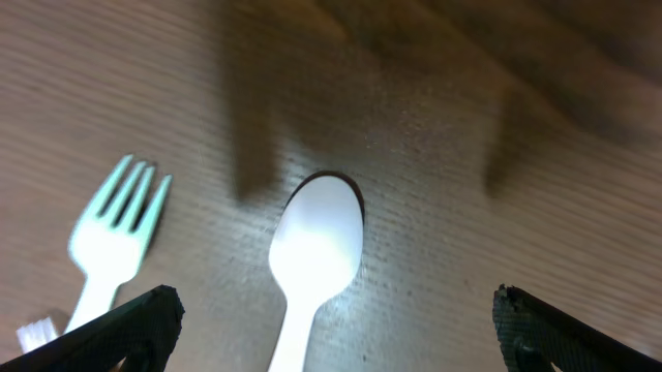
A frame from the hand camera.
**Question:** Could you check if the point at (x=321, y=95) is closer to the camera than 4.9 centimetres?
**Answer:** nope

**Question:** Could you check if the point at (x=118, y=37) is closer to the camera than 8 centimetres?
**Answer:** nope

**Question:** Could you check if the point at (x=478, y=333) is closer to the camera than 7 centimetres?
**Answer:** nope

**Question:** Could you check if the point at (x=324, y=209) is closer to the camera than 30 centimetres?
**Answer:** yep

**Question:** Could you check if the point at (x=505, y=300) is closer to the camera than 6 centimetres?
**Answer:** nope

**Question:** Could you check if the point at (x=218, y=150) is closer to the camera than 9 centimetres?
**Answer:** nope

**Question:** i need the depth for the point at (x=412, y=47)
Report lengths in centimetres.
**Answer:** roughly 10.0 centimetres

